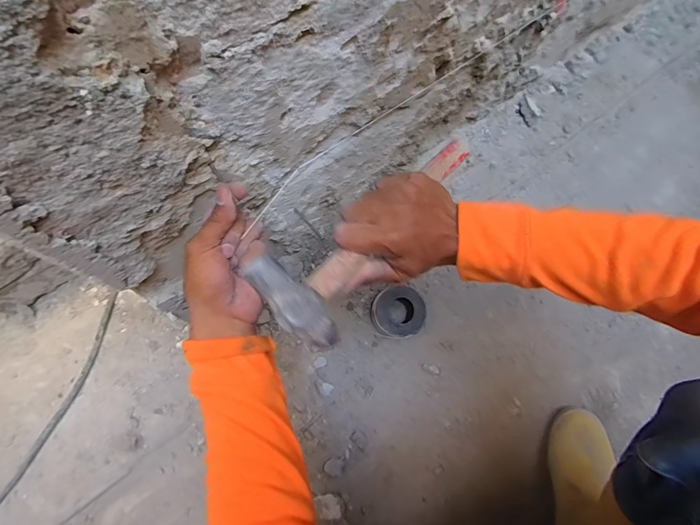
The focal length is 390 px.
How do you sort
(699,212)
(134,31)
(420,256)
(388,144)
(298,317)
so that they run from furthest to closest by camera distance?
(699,212)
(388,144)
(420,256)
(298,317)
(134,31)

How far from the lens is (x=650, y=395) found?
0.64 meters

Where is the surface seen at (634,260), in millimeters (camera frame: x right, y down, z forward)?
(235, -2, 322)

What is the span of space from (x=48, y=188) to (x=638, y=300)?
0.46 meters

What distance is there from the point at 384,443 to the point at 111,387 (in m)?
0.42

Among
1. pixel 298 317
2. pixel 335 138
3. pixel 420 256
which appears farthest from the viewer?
pixel 335 138

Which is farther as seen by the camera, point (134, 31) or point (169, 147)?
point (169, 147)

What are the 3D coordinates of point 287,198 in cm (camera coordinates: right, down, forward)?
(-8.1, -8.3, 50.6)

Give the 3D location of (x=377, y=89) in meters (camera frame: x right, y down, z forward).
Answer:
(0.031, -0.197, 0.444)

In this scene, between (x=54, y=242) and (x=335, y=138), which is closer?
(x=54, y=242)

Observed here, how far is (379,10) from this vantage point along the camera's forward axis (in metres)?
0.35

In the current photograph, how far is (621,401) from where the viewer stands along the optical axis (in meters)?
0.64

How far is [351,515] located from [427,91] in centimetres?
60.9

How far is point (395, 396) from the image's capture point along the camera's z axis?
63.8cm

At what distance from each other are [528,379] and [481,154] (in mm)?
404

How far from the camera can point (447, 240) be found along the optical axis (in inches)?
14.07

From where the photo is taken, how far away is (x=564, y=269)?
351 millimetres

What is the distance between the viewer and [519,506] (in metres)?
0.57

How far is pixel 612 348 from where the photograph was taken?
664mm

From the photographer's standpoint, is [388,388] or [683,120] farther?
[683,120]

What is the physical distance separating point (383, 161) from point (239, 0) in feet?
1.20

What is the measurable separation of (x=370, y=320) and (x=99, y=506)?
0.49 m

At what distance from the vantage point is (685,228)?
31.8 centimetres
